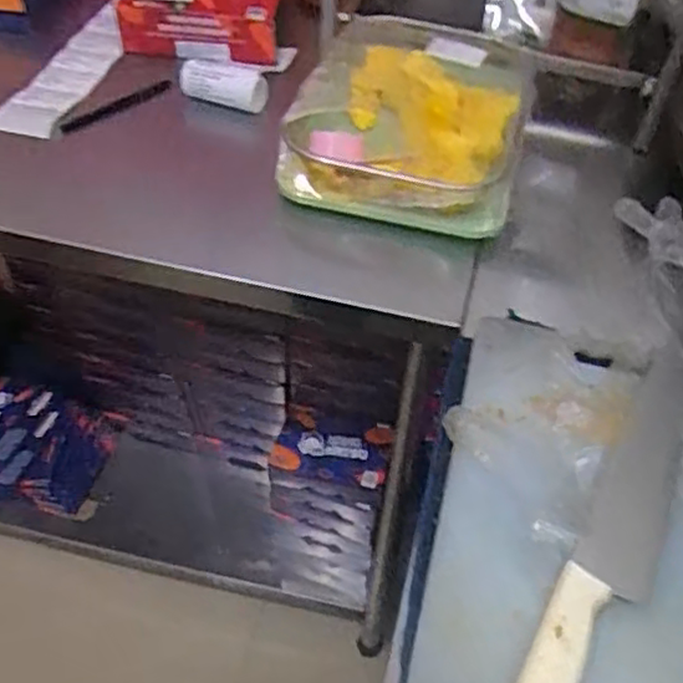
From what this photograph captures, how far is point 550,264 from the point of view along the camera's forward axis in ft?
3.73

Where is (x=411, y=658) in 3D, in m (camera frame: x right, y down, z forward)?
(0.042, 0.191, 0.449)

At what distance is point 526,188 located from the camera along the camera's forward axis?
101.0 cm

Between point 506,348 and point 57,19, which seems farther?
point 57,19

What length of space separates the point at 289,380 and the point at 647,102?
0.65 m

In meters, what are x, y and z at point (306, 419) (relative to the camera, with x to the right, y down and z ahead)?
(-0.058, 0.131, 1.265)

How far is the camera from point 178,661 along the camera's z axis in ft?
4.56

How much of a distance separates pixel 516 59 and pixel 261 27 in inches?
11.55

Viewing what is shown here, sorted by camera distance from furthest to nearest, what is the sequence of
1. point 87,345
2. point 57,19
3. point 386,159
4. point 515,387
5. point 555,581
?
point 87,345 > point 57,19 > point 386,159 > point 515,387 > point 555,581

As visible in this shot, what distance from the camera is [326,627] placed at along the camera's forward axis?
4.410ft

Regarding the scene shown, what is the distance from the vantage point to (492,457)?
510 mm

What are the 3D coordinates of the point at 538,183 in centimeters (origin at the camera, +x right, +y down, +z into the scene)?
(26.3, -21.1, 100.2)

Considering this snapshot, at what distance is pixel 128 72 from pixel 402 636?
29.77 inches

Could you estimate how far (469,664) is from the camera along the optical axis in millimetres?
439

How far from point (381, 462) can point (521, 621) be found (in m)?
0.71

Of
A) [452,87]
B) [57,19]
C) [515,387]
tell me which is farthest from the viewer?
[57,19]

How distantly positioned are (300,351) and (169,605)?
0.60 m

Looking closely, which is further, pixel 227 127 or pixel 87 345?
pixel 87 345

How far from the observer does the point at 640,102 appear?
2.887ft

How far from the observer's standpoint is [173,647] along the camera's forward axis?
139.5 centimetres

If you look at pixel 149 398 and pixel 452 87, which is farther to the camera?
pixel 149 398

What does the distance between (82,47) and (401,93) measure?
40.4 centimetres

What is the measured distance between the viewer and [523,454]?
505mm
